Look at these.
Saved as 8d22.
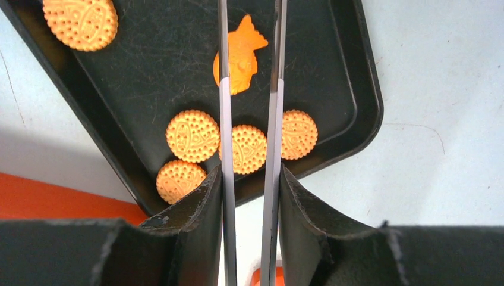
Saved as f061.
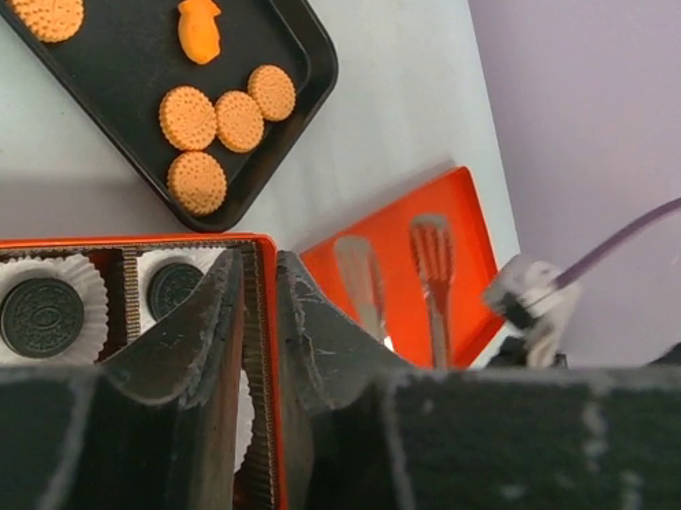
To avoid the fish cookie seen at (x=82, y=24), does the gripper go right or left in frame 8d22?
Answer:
right
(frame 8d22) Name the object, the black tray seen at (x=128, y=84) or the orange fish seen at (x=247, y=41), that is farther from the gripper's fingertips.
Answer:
the black tray
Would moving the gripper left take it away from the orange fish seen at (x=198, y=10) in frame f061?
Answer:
no
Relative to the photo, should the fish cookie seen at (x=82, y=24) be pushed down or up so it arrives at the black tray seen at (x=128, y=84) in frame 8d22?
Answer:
down
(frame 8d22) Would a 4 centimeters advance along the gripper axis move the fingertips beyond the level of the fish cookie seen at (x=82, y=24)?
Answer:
no
